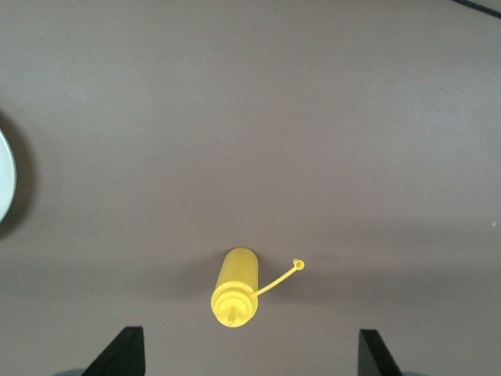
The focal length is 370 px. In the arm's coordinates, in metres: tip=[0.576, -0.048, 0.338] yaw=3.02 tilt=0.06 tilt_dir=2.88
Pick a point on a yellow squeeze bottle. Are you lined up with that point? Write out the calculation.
Yellow squeeze bottle: at (234, 302)
Where the gripper would land: (254, 217)
Offset right in the picture ~ -0.020 m
Offset up in the picture ~ -0.058 m
Picture right, in the arm's axes = (cos(yaw), sin(yaw)) = (cos(3.02), sin(3.02)) = (-0.993, 0.121)
Picture up, in the arm's axes = (-sin(yaw), cos(yaw)) = (-0.121, -0.993)
Move = offset right * picture right + offset up * picture up = -0.020 * (-0.993, 0.121) + (-0.058) * (-0.121, -0.993) = (0.027, 0.055) m
Target = tip + move = (0.576, -0.048) + (0.027, 0.055) = (0.603, 0.007) m
Length of the move = sqrt(0.027**2 + 0.055**2) = 0.061 m
Lined up (within 0.02 m)? 0.061 >= 0.02, so no
